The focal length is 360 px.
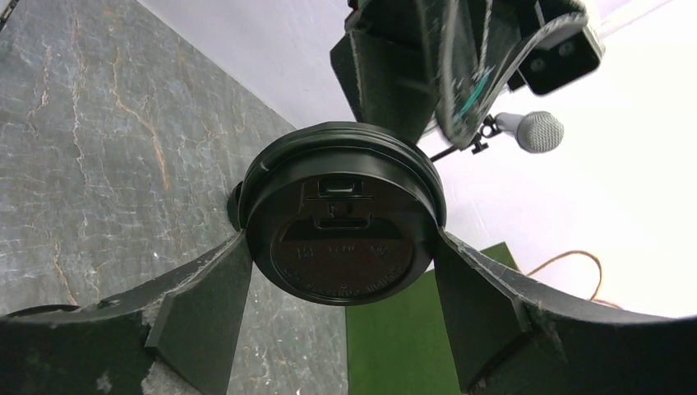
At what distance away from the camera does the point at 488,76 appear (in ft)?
0.47

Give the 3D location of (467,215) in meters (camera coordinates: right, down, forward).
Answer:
(0.270, 0.037, 0.795)

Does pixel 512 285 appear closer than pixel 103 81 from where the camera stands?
Yes

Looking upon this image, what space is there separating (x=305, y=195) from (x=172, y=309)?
58 millimetres

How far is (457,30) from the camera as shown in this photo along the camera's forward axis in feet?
0.44

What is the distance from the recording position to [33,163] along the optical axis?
0.930 ft

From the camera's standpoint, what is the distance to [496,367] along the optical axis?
87 millimetres

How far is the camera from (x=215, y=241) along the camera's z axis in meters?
0.41

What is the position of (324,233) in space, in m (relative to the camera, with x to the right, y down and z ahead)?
(-0.009, 0.013, 0.137)

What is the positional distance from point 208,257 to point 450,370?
16.20 inches

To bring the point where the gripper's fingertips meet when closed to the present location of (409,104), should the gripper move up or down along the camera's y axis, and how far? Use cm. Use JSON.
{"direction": "up", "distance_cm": 6.4}

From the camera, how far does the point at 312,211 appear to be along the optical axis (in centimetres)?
13.0

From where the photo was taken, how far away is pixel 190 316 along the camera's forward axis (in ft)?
0.29

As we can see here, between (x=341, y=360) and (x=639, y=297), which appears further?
(x=639, y=297)

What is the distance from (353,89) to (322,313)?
0.42 m

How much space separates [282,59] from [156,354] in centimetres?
69.4

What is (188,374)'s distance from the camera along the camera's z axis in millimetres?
87

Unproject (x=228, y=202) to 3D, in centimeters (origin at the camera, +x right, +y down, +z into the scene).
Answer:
(-15.2, 0.5, 45.5)

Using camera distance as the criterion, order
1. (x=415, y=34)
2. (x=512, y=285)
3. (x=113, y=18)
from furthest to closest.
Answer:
(x=113, y=18) → (x=415, y=34) → (x=512, y=285)

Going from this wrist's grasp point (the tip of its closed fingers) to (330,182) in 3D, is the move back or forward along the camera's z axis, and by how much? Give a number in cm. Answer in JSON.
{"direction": "back", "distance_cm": 2.6}

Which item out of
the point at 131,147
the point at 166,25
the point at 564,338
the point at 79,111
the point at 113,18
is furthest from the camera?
the point at 166,25

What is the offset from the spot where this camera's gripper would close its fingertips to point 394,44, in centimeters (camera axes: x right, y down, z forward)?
(2.6, -9.7, 3.5)

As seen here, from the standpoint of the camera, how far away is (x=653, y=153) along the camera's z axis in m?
0.66

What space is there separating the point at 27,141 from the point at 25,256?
9.9 cm

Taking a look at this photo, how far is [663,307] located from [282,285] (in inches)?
27.45

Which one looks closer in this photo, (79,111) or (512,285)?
(512,285)

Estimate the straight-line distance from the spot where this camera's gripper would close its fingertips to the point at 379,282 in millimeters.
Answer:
25
